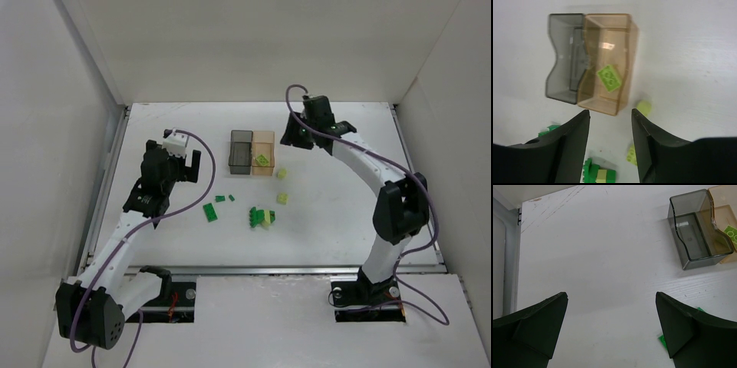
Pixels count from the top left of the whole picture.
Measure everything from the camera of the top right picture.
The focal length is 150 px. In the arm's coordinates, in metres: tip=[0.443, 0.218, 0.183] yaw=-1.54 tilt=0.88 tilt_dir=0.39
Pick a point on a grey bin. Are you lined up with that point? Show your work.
Grey bin: at (563, 57)
Spot straight below the gripper: (644, 96)
Offset right in the picture ≈ -0.172 m
Offset up in the picture ≈ 0.085 m
Picture right, in the arm's axes = (cos(yaw), sin(yaw)) = (cos(-1.54), sin(-1.54)) = (0.031, -1.000)
Picture up, in the arm's axes = (-sin(yaw), cos(yaw)) = (1.000, 0.031)
Move = offset right × picture right + offset up × picture up = -0.172 × (0.031, -1.000) + 0.085 × (1.000, 0.031) = (0.080, 0.175) m
Target = tip + move = (0.443, 0.218) + (0.080, 0.175) = (0.523, 0.393) m
Length of the move = √(0.080² + 0.175²) = 0.192 m
Lined up (within 0.02 m)? 0.192 ≥ 0.02, so no
